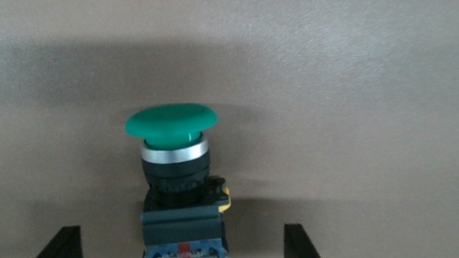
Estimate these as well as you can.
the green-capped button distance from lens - 14 cm.
